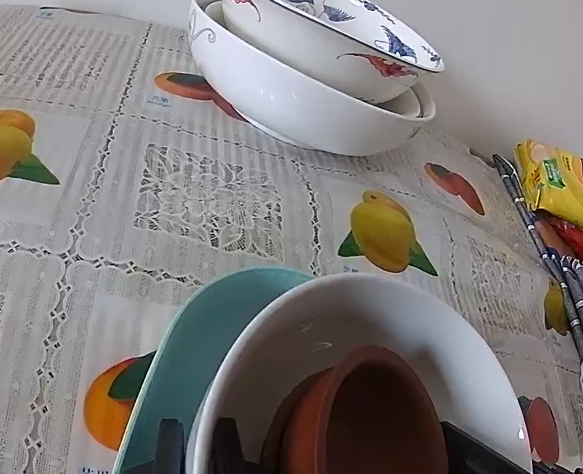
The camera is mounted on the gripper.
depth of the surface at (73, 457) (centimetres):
11.8
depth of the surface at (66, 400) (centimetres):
13.0
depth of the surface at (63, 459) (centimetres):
11.6
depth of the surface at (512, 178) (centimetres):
49.9
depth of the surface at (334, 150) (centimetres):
28.5
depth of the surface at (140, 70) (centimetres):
28.8
